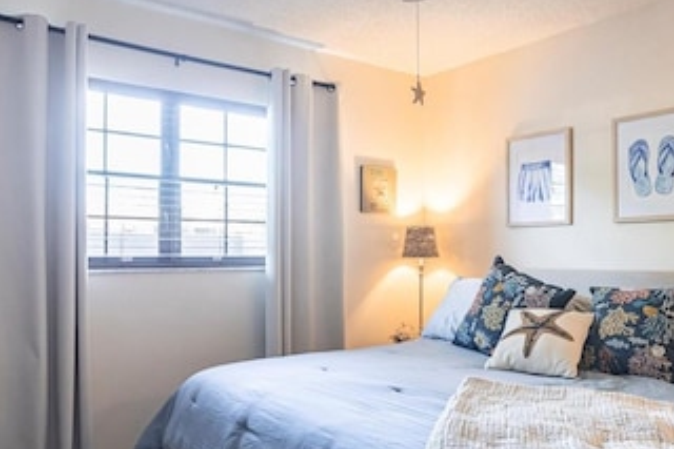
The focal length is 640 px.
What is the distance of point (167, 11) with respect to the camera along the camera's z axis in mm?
3442

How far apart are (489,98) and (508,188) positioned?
2.01 ft

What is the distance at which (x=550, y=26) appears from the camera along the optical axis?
3466mm

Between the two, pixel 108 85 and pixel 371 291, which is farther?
pixel 371 291

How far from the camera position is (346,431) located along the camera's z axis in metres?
1.75

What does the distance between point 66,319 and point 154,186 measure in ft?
2.75

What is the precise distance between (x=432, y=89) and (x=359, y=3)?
136 centimetres

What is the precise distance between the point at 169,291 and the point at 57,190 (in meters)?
0.76

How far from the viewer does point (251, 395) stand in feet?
7.23

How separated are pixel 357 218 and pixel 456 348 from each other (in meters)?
1.31

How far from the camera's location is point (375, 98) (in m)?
4.24

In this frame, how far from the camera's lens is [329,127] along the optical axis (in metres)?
3.90

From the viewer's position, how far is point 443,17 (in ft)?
11.1

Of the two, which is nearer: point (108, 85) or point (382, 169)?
point (108, 85)

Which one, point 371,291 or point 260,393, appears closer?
point 260,393

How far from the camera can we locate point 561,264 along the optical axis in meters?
3.51

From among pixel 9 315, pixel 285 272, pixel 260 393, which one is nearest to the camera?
pixel 260 393

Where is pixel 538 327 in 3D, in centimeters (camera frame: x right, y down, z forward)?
(83, 42, 254)

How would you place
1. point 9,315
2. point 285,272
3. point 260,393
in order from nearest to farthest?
point 260,393 → point 9,315 → point 285,272

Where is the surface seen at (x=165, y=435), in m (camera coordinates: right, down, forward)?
(-0.66, 0.82, 2.53)

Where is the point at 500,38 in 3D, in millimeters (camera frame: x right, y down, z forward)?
(970, -1089, 3690)

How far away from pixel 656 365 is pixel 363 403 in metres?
1.15

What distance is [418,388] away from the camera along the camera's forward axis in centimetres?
221
